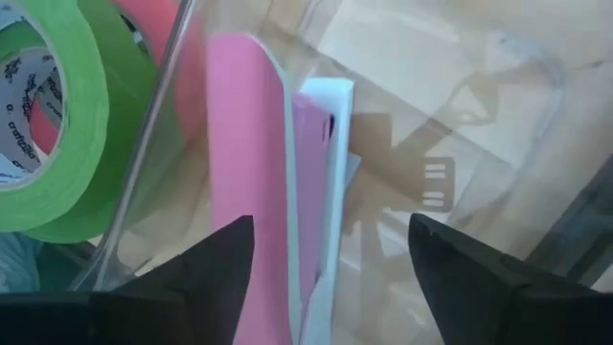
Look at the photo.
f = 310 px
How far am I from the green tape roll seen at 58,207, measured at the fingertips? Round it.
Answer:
Approx. 0.12m
